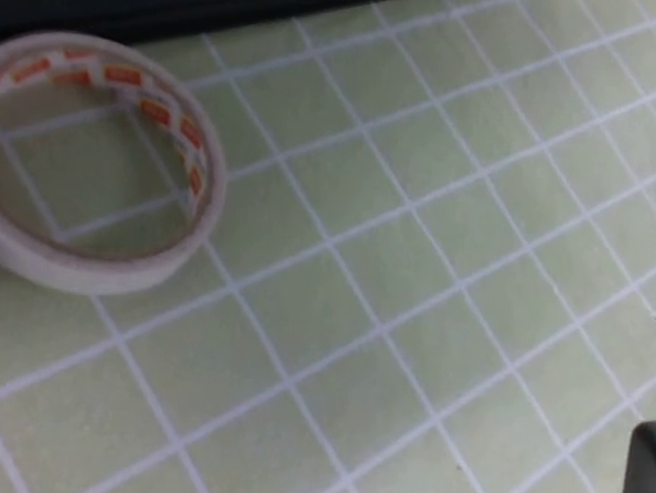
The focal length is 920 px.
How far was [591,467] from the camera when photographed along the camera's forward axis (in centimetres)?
37.2

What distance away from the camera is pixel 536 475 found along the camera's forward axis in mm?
357

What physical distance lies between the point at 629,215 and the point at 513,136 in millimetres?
72

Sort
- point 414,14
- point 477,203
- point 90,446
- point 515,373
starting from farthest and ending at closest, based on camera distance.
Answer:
point 414,14, point 477,203, point 515,373, point 90,446

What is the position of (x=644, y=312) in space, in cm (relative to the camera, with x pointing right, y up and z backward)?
(14.8, -3.1, -42.8)

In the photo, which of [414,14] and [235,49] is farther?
[414,14]

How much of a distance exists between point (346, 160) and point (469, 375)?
10.3cm

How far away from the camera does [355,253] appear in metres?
0.366

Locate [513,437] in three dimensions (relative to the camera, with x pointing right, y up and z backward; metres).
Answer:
(0.073, -0.076, -0.361)

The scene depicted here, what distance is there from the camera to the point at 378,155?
0.396m

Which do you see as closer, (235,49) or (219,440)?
(219,440)

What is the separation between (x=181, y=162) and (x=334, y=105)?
82mm

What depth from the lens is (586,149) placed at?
46.3cm

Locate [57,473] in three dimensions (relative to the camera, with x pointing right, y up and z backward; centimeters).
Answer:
(-8.1, -6.8, -27.6)

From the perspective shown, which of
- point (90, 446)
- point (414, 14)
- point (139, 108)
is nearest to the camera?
point (90, 446)

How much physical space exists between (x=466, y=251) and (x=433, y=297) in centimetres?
3.2

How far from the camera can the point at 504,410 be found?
36.5cm

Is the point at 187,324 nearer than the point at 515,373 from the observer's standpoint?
Yes

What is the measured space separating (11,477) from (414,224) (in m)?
0.190

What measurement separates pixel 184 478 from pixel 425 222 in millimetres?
156

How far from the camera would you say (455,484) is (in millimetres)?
338

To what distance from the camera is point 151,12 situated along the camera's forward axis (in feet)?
1.165

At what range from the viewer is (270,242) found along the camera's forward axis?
1.145ft
